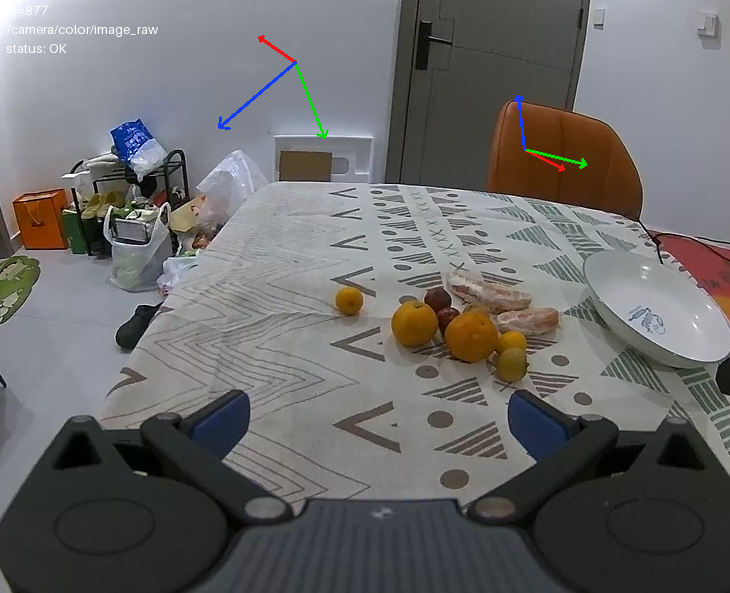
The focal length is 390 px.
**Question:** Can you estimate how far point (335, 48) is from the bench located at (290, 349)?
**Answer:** 162.3 cm

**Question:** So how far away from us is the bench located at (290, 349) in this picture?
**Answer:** 31.0 cm

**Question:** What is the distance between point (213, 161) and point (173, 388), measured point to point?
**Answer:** 176.0 cm

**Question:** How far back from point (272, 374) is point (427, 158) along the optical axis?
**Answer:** 148.3 cm

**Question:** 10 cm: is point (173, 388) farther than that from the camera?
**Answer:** yes

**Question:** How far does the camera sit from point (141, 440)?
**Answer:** 8.0 cm

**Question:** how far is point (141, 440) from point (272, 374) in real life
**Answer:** 20.7 cm

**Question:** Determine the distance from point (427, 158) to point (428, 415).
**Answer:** 169.4 cm

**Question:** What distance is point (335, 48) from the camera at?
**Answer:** 147.2 cm

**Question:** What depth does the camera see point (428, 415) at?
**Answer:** 26.4 cm

